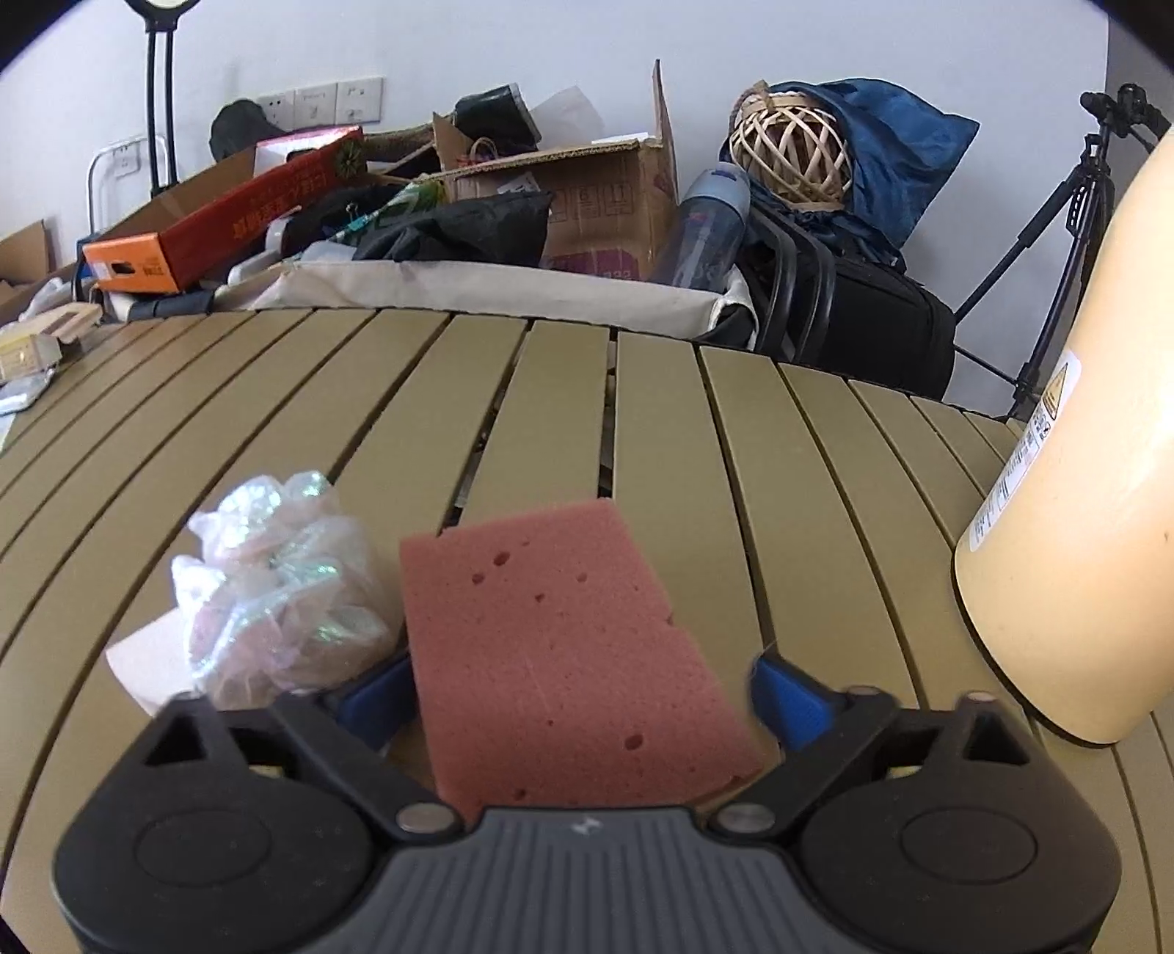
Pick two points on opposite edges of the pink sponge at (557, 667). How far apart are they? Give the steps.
Actual size ≈ 6.3 cm
Edge pixels: (418, 696), (691, 641)
Size in pixels = √((691 - 418)² + (696 - 641)²) = 278 px
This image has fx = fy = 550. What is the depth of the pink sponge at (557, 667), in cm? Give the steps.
Distance = focal length · actual size / size in pixels = 550 · 6.3 / 278 = 12.5 cm
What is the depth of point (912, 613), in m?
0.20
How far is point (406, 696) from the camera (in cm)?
11.9
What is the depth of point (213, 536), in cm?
11.6
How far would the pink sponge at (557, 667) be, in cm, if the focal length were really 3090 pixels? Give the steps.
Distance = focal length · actual size / size in pixels = 3090 · 6.3 / 278 = 70.0 cm
